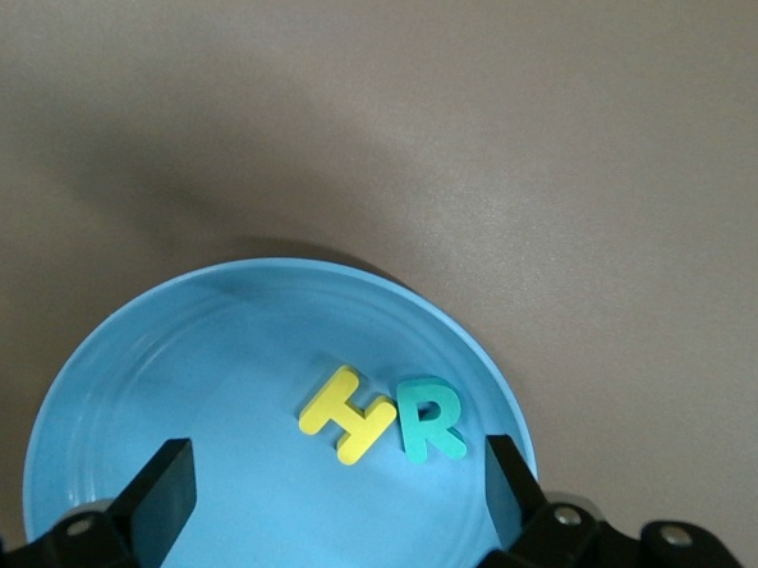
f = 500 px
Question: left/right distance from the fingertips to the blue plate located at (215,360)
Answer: left: 5.3 cm

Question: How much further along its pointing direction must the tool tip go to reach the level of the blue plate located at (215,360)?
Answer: 4.0 cm

